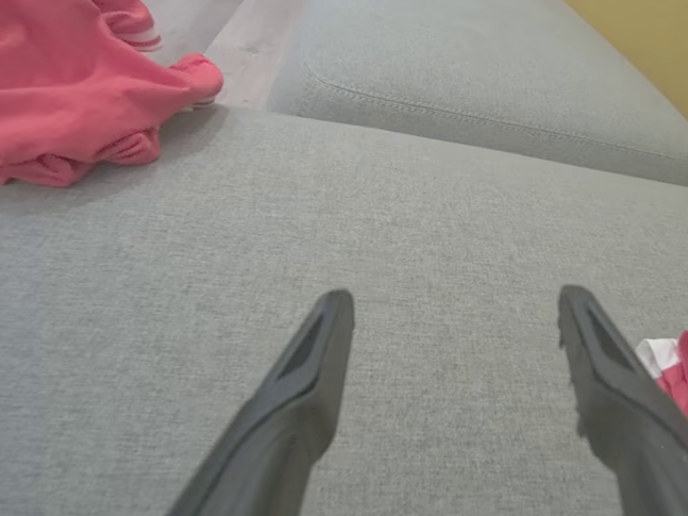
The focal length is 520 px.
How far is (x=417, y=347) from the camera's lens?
22.0 cm

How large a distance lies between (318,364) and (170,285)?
0.16m

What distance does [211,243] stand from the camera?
260 mm

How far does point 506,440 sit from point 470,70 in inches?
19.60

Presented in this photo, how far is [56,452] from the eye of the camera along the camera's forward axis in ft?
0.59

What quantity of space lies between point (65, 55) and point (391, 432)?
272 mm

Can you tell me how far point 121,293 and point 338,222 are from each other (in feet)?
0.35

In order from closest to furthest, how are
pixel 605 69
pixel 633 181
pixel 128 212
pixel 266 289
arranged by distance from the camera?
pixel 266 289 < pixel 128 212 < pixel 633 181 < pixel 605 69

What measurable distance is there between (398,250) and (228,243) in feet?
0.27

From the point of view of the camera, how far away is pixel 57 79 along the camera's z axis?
1.022ft

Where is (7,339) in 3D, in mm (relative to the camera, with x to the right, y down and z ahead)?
(-119, 29, 210)

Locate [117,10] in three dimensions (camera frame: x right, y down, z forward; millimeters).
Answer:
(-140, -156, 357)

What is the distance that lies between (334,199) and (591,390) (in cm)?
23.4

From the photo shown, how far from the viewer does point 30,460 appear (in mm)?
177

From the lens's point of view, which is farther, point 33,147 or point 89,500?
point 33,147

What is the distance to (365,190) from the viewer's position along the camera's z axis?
0.31 m

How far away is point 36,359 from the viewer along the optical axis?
0.20 metres

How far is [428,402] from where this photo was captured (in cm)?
20.0

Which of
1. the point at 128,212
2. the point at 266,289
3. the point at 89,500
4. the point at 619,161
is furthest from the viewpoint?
the point at 619,161

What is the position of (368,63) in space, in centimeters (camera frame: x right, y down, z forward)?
(2.7, -21.2, 57.1)

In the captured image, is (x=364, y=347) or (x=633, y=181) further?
(x=633, y=181)

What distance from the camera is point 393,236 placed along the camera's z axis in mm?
279

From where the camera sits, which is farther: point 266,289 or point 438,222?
point 438,222
